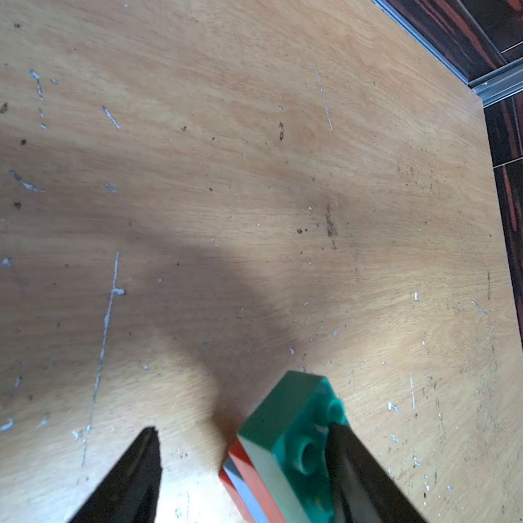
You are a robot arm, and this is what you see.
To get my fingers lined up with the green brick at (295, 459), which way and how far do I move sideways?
1.7 centimeters right to line up with the green brick at (295, 459).
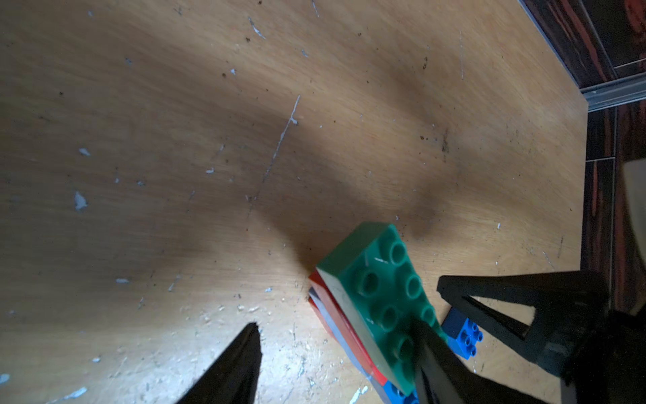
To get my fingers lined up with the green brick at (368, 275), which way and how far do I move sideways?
1.5 centimeters right to line up with the green brick at (368, 275).
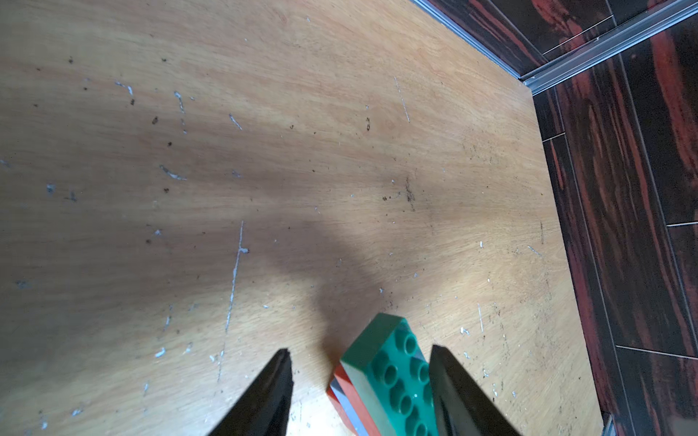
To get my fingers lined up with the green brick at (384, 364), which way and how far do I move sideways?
1.3 centimeters right to line up with the green brick at (384, 364).
